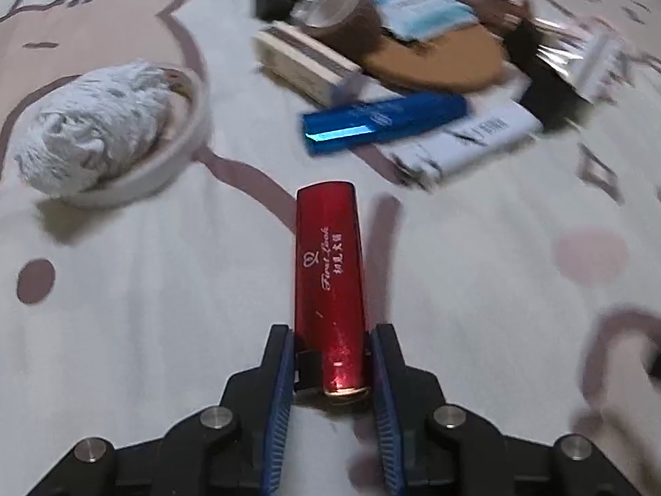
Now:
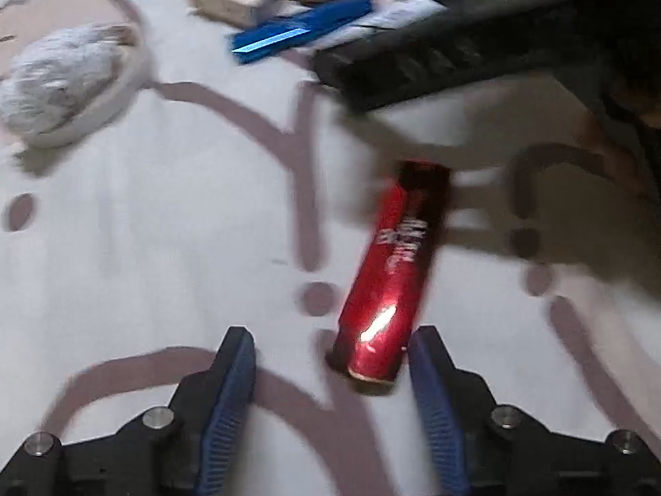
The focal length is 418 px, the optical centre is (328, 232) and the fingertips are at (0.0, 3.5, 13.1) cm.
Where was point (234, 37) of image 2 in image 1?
[307, 117]
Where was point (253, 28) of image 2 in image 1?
[330, 109]
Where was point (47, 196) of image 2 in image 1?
[69, 271]
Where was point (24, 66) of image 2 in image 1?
[57, 113]
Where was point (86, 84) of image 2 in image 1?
[129, 145]
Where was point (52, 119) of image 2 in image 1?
[83, 182]
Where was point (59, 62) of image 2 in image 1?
[99, 116]
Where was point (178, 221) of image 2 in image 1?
[220, 348]
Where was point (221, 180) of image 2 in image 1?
[274, 307]
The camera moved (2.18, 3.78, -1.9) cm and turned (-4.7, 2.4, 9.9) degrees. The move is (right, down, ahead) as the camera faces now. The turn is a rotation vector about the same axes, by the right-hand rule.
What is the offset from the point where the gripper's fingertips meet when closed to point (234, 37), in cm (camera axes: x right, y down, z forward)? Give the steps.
Same point in image 1: (307, 117)
Lens distortion: too large to triangulate
Depth by eye ~ 19.1 cm
Right of the camera ~ -4.8 cm
Down from the camera ~ -9.8 cm
From the fingertips = (right, down, depth) - fingertips = (-4.8, -9.8, 19.1) - (0.0, 3.5, 13.1) = (-4.8, -13.3, 6.0) cm
Is that point where the fingertips would close? no
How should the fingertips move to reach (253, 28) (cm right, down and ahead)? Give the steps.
Same point in image 1: (330, 109)
Lens distortion: too large to triangulate
Depth by eye ~ 19.4 cm
Right of the camera ~ -3.9 cm
Down from the camera ~ -10.5 cm
From the fingertips = (right, down, depth) - fingertips = (-3.9, -10.5, 19.4) - (0.0, 3.5, 13.1) = (-3.9, -14.0, 6.3) cm
Is that point where the fingertips would close? no
